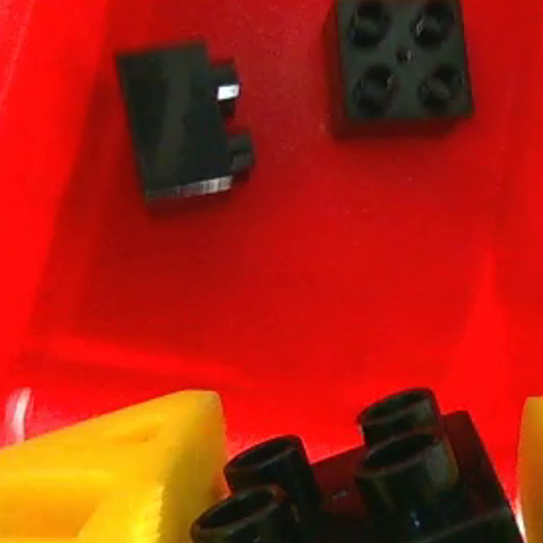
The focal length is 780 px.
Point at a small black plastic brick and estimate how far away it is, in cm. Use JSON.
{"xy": [397, 48], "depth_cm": 18.5}
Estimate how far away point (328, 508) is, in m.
0.080
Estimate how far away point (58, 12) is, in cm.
12.5
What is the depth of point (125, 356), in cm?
17.8
